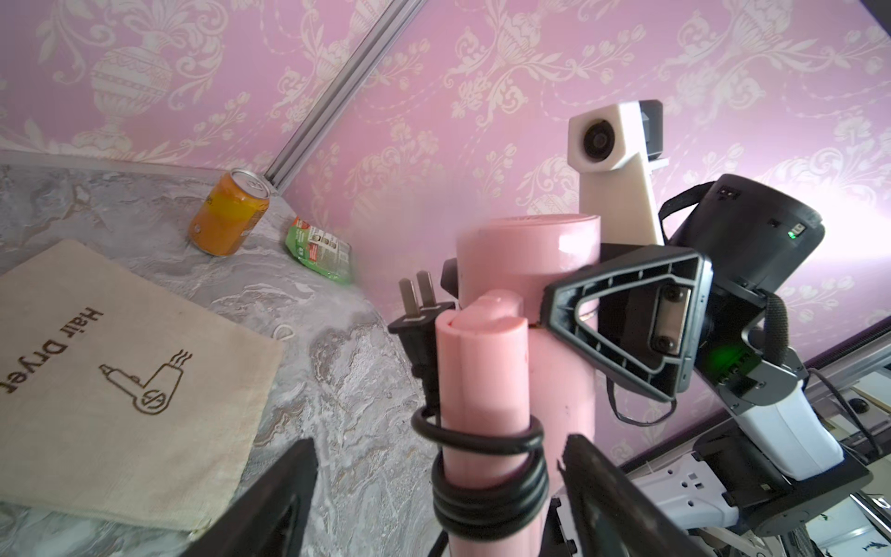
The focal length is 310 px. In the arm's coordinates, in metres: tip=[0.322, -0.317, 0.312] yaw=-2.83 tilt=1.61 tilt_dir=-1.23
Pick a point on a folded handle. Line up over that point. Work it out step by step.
Folded handle: pixel (481, 367)
Going straight down, the gripper lands: below the image
Gap right in the image ≈ -0.005 m
Gap up in the image ≈ 0.012 m
Image right, in the arm's axes = (cos(yaw), sin(yaw)) = (cos(-2.83), sin(-2.83)) = (-0.952, -0.307)
Image up, in the arm's axes = (-sin(yaw), cos(yaw)) = (0.307, -0.952)
Move = gap right * image right + gap up * image up = -0.005 * (-0.952, -0.307) + 0.012 * (0.307, -0.952) = (0.008, -0.010) m
Target = tip + move = (0.322, -0.317) + (0.008, -0.010) = (0.330, -0.327) m
Length of the move = sqrt(0.008^2 + (-0.010)^2) = 0.013 m
Lined up to begin with (within 0.02 m)? 0.013 < 0.02, so yes
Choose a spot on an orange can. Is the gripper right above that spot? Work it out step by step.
Orange can: pixel (228, 214)
Going straight down, the gripper lands: below the image
Gap right in the image ≈ -0.186 m
Gap up in the image ≈ 0.346 m
Image right, in the arm's axes = (cos(yaw), sin(yaw)) = (cos(-2.83), sin(-2.83)) = (-0.952, -0.307)
Image up, in the arm's axes = (-sin(yaw), cos(yaw)) = (0.307, -0.952)
Move = gap right * image right + gap up * image up = -0.186 * (-0.952, -0.307) + 0.346 * (0.307, -0.952) = (0.283, -0.272) m
Target = tip + move = (0.322, -0.317) + (0.283, -0.272) = (0.605, -0.589) m
Length of the move = sqrt(0.283^2 + (-0.272)^2) = 0.393 m
Lined up (within 0.02 m)? 0.393 >= 0.02, so no
